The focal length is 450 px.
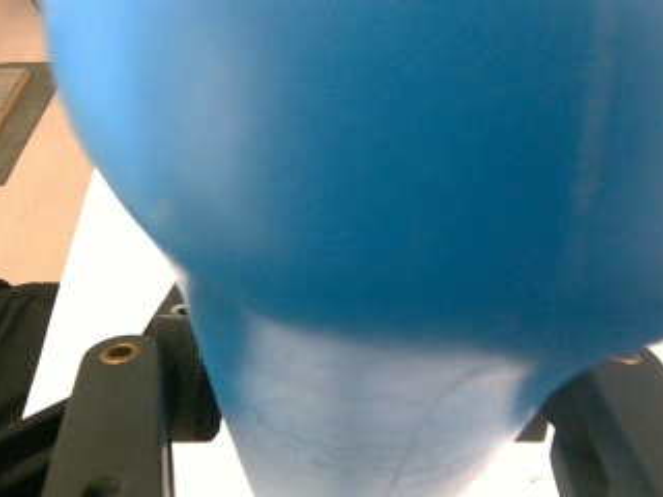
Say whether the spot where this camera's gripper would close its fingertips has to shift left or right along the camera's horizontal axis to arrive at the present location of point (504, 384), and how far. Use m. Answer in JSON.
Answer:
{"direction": "right", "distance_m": 0.020}

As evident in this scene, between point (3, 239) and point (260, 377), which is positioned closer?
point (260, 377)

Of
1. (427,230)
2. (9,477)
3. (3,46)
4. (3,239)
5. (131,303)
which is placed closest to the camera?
(427,230)

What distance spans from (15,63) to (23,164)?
0.529m

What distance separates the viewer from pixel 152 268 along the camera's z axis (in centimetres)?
20.4

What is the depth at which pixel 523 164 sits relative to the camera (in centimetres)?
3.7

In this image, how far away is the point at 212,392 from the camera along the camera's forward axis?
3.11 inches

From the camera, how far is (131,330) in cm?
18.4

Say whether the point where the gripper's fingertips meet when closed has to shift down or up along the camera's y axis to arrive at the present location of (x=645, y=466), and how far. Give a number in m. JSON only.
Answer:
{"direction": "down", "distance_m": 0.020}

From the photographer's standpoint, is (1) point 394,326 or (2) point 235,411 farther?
(2) point 235,411

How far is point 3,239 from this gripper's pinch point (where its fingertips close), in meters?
1.176

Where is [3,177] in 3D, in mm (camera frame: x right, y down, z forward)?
(-869, -189, 1121)

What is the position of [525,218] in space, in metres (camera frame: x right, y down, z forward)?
(0.016, -0.003, 0.039)

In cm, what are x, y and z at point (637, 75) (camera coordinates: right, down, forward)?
(2.3, -1.3, 3.5)

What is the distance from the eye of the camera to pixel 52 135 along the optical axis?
4.024 ft

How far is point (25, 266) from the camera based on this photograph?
95.5 cm

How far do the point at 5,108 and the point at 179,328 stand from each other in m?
1.570

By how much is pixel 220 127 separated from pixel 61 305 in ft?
0.634

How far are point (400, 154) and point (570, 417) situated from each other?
59 millimetres

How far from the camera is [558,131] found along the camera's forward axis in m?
0.037

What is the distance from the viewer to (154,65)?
0.037 meters

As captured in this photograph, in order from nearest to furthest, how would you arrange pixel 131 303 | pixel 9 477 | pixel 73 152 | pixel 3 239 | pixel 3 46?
pixel 9 477 < pixel 131 303 < pixel 3 239 < pixel 73 152 < pixel 3 46

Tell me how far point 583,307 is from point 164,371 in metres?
0.063

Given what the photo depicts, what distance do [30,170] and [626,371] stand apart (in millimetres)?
1382

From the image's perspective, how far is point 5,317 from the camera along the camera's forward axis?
0.971 feet

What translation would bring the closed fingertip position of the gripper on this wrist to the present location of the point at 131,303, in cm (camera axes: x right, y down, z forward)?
(-8.8, 1.8, 7.9)

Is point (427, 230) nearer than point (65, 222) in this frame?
Yes
